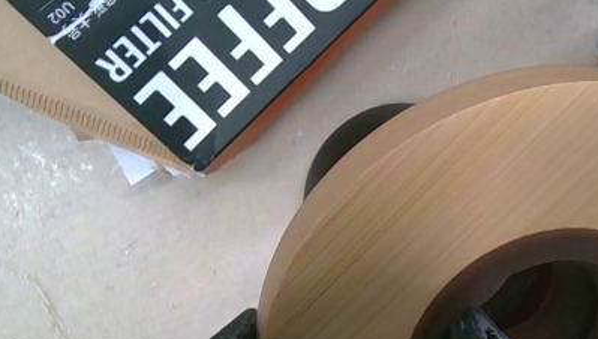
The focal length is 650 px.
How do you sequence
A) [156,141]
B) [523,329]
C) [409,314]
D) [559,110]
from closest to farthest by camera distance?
[559,110] < [409,314] < [523,329] < [156,141]

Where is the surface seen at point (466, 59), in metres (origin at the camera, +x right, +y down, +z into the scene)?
(0.078, -0.051, 0.292)

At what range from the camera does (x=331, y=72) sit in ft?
0.953

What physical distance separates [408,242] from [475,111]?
2.6 centimetres

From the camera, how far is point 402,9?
0.945 feet

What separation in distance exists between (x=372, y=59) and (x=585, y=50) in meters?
0.103

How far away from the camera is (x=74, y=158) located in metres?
0.293

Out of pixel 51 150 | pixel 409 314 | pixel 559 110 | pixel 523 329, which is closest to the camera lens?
pixel 559 110

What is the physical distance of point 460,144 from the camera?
0.098 m

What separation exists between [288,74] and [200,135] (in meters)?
0.039

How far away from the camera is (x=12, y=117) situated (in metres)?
0.289

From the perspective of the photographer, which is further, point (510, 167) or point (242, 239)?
point (242, 239)

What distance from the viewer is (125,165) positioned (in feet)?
0.914

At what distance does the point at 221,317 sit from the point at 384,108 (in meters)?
0.122

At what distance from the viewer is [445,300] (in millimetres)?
116

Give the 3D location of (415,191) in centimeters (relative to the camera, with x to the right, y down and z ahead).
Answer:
(1.9, 0.4, 10.3)

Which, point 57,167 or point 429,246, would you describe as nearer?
point 429,246

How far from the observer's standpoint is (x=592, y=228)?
10.6 cm

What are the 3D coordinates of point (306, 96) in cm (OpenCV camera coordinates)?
(0.5, -3.2, 29.1)

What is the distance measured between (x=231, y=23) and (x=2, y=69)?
0.079 m

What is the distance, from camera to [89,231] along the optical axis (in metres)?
0.297

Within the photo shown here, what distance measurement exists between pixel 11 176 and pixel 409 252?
23.0cm

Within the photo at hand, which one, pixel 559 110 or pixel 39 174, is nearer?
pixel 559 110
